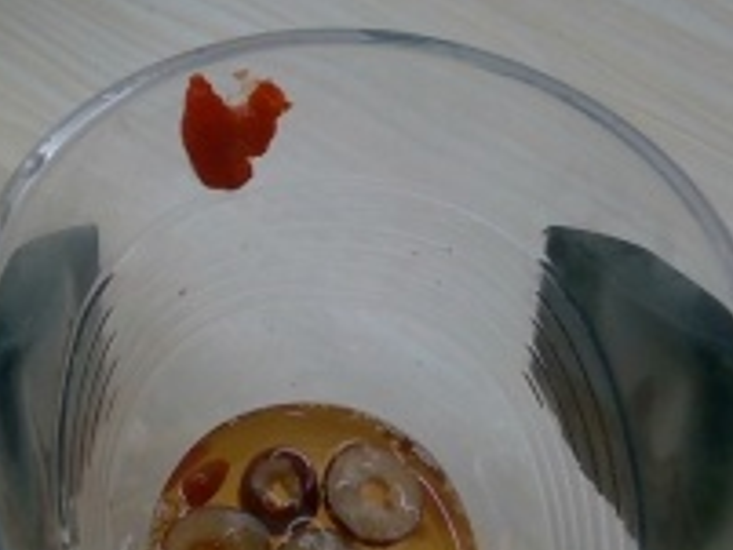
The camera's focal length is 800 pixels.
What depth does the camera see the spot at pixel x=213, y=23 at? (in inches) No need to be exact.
12
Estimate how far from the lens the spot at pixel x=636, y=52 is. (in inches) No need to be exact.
13
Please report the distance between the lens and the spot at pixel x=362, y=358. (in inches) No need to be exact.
6
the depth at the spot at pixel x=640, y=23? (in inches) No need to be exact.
13
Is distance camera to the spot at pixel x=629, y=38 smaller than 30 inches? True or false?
true
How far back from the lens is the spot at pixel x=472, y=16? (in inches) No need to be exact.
13
